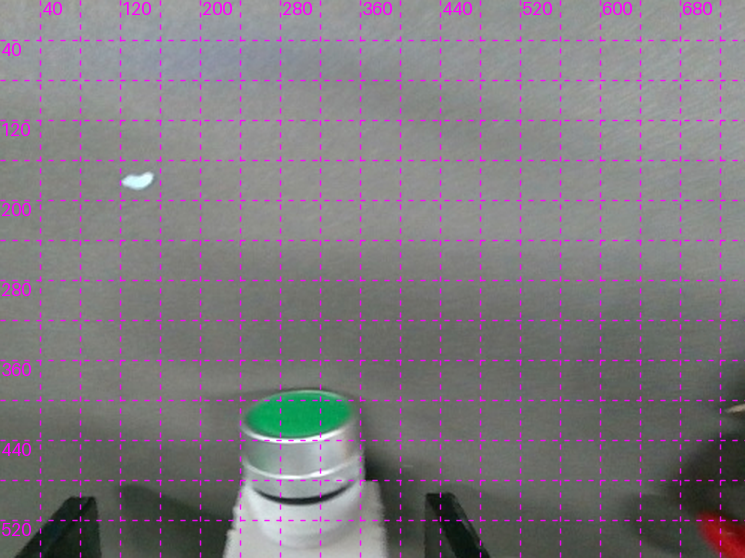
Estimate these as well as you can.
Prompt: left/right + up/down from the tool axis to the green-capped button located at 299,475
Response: 0.01 metres to the right and 0.03 metres up.

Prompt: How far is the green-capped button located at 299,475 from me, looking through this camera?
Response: It's roughly 0.12 metres from the lens.

